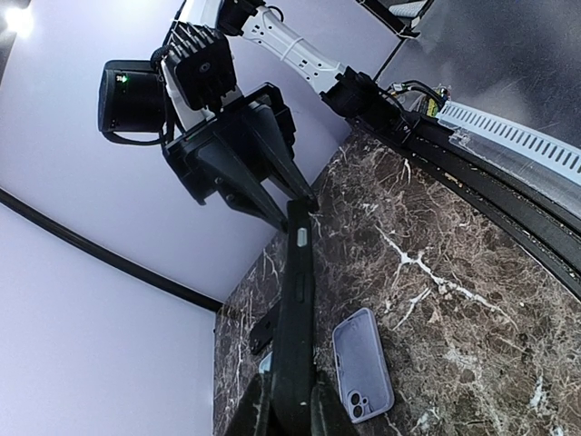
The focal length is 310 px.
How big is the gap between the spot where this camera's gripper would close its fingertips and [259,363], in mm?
557

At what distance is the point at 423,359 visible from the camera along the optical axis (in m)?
0.300

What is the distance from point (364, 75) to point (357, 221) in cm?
26.1

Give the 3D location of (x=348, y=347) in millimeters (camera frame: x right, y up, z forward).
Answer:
(91, -180, 406)

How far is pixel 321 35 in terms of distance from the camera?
2.259 feet

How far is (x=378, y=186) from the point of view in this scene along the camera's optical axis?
533 millimetres

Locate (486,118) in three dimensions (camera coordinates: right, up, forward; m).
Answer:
(0.289, 0.143, 0.363)

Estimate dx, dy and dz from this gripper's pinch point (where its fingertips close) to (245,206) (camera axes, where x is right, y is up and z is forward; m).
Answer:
(-0.030, 0.063, 0.132)

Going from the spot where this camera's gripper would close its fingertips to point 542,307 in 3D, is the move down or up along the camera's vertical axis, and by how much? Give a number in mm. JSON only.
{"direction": "down", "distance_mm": 27}

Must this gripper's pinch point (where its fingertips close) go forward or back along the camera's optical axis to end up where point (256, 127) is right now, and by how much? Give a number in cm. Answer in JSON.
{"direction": "forward", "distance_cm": 11.7}

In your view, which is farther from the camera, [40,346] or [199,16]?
[40,346]

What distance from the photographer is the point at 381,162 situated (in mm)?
557

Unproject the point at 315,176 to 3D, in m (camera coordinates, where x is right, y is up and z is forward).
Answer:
(0.089, 0.117, 0.851)

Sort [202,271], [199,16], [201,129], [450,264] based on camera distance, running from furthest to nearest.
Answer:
1. [202,271]
2. [199,16]
3. [450,264]
4. [201,129]

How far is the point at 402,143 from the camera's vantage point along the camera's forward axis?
51.2 centimetres

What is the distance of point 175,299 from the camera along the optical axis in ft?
3.131

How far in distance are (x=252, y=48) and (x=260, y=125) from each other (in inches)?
22.92

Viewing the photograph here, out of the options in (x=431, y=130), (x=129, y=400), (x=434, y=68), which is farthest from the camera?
(x=129, y=400)

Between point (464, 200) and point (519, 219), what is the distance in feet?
0.293

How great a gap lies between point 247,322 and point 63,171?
0.683 meters

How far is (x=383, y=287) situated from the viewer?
1.351 ft

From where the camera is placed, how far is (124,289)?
84.9 cm

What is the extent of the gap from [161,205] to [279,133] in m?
0.725

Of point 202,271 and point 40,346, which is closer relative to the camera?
point 40,346

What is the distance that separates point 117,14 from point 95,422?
3.094 feet

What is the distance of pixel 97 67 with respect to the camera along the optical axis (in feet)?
2.078

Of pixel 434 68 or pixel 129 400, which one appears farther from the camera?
pixel 129 400
